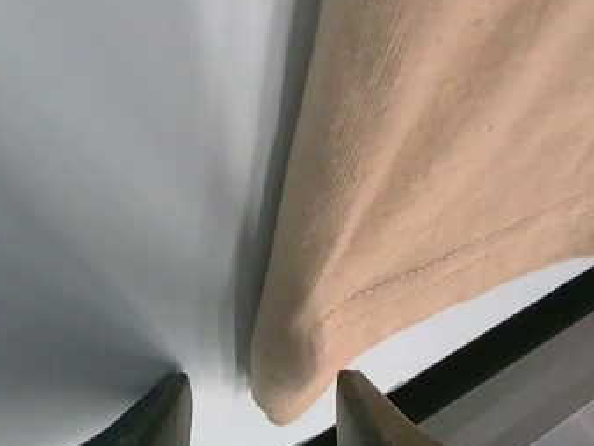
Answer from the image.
the point at 563,369 z-depth: 32 centimeters
farther of the point at 115,311 and the point at 575,179: The point at 575,179
true distance the point at 410,253 to the point at 115,311: 7 centimeters
the point at 352,420 distance from viewpoint: 11 centimeters
the point at 20,178 depth from viewpoint: 9 centimeters
camera range to the point at 410,253: 16 centimeters
